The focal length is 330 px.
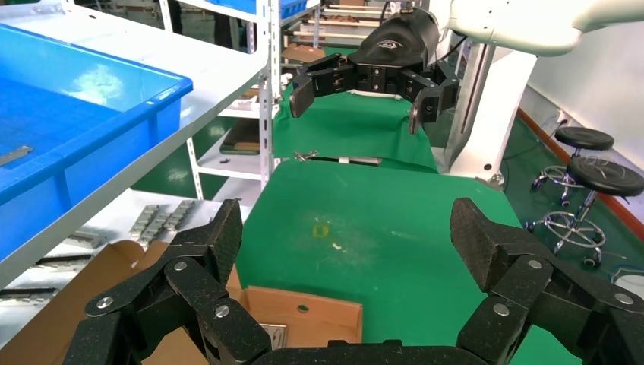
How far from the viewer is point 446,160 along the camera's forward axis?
1.921m

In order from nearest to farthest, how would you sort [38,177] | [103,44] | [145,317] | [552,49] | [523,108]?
[145,317] < [38,177] < [552,49] < [103,44] < [523,108]

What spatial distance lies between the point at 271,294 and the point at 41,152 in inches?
13.14

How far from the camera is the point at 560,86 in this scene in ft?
9.405

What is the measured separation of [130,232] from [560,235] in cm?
210.5

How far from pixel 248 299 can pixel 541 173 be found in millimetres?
2490

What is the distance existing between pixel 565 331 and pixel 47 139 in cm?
46.4

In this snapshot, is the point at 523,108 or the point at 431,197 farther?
the point at 523,108

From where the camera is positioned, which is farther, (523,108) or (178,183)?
(523,108)

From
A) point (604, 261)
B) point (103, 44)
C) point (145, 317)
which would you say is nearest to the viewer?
point (145, 317)

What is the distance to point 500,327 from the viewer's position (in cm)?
7.7

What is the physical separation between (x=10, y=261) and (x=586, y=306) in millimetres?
328

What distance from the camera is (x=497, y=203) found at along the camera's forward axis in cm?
79.5

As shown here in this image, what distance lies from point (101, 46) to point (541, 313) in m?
0.733

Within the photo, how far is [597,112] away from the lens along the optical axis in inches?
96.09

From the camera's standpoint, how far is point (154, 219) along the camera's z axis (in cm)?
86.2

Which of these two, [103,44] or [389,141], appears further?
[389,141]

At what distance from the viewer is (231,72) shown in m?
0.604

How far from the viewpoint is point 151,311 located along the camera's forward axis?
0.095 meters

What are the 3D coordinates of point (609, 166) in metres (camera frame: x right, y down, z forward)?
(1.493, -0.102, 1.705)

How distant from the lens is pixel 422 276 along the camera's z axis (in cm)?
59.7

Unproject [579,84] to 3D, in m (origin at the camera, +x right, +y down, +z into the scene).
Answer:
(2.074, -0.822, 2.642)

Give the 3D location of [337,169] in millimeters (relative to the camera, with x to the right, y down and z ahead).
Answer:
(39, -47, 892)
